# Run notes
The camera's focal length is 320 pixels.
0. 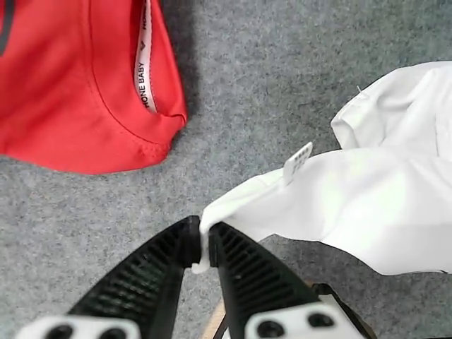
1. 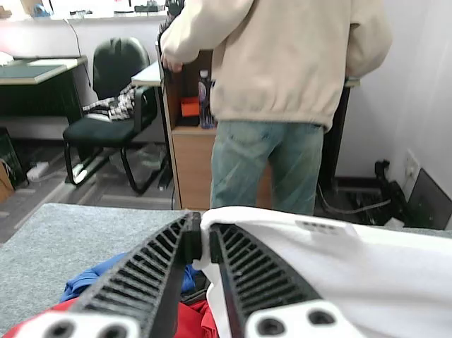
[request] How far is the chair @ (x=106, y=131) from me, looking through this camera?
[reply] 65.2 inches.
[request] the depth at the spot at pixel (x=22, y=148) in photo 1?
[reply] 92.8 inches.
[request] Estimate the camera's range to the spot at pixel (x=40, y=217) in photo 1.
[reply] 27.3 inches.
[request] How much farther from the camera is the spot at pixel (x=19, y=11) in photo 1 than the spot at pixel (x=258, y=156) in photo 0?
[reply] 66.0 inches.
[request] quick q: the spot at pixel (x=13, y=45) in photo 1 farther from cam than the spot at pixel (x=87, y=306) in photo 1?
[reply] Yes.
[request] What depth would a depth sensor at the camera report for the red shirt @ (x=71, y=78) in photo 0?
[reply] 6.9 inches.
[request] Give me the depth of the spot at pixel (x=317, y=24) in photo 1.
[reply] 28.4 inches.
